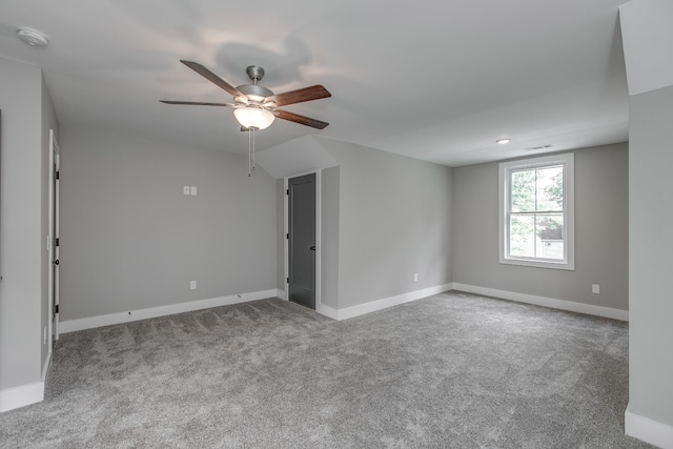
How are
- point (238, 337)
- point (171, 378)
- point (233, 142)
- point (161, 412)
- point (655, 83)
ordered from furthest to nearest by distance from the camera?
point (233, 142)
point (238, 337)
point (171, 378)
point (161, 412)
point (655, 83)

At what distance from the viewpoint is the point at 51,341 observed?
9.62 ft

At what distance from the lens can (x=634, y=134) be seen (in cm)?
193

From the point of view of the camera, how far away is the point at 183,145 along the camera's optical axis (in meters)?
4.46

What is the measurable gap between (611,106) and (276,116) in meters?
3.07

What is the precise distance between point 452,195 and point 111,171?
5.42 metres

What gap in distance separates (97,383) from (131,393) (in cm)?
40

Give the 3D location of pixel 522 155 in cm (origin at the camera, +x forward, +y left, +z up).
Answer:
(499, -290, 108)

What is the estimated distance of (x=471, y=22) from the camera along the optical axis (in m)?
1.75

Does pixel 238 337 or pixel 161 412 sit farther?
pixel 238 337

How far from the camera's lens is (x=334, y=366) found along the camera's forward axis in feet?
9.39

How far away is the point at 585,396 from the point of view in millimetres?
2381

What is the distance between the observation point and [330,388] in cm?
248

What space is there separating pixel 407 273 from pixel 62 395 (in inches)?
167

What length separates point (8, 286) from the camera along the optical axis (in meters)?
2.22

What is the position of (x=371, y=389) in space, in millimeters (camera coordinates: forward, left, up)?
(2473, -272, -1277)

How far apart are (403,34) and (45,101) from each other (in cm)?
278

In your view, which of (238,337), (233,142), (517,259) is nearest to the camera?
(238,337)

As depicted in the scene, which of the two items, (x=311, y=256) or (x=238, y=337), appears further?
(x=311, y=256)

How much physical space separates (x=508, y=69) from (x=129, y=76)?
9.11 feet

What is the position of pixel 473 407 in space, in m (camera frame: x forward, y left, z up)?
(2.25, -0.96, -1.29)

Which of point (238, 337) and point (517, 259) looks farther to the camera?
point (517, 259)

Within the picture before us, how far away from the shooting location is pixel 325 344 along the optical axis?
11.0ft
